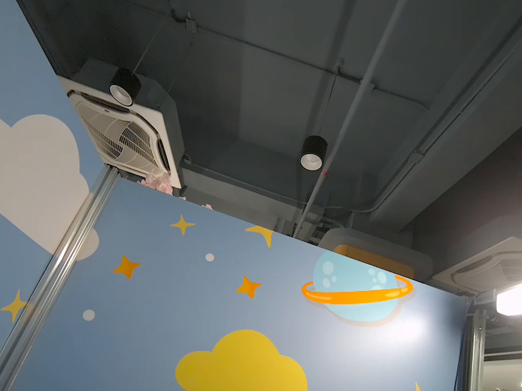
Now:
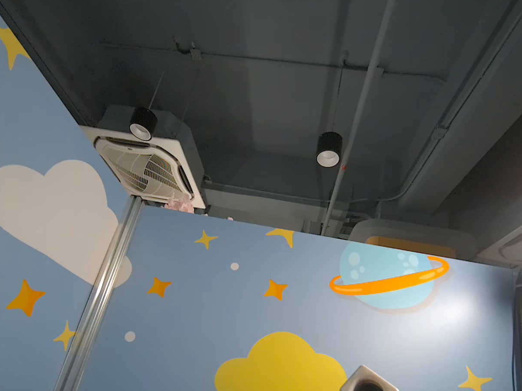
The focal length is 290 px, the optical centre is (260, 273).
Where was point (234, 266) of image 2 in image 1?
[209, 256]
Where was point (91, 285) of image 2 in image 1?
[51, 254]
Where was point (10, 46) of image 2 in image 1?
out of view
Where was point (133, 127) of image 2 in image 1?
[113, 88]
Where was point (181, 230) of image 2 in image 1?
[157, 210]
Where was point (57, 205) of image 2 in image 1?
[23, 162]
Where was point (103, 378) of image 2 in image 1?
[53, 356]
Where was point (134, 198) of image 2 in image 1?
[110, 168]
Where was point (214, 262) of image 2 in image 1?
[189, 250]
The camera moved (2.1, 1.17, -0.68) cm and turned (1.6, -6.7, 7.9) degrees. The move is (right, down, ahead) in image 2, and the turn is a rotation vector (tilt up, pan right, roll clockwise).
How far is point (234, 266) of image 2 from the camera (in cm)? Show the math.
Same point in image 1: (209, 256)
Lens distortion: small
Without the rotation = (209, 256) rotated by (-1.6, 6.7, -7.9) degrees = (242, 269)
Parallax in x = 242 - 234 = 8 px, too small to triangulate
Depth ~ 74.6 cm
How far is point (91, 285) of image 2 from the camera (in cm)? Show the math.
Same point in image 1: (51, 254)
Lens distortion: small
Without the rotation = (51, 254) rotated by (-1.6, 6.7, -7.9) degrees = (99, 288)
Parallax in x = 99 - 91 = 8 px, too small to triangulate
Depth ~ 70.5 cm
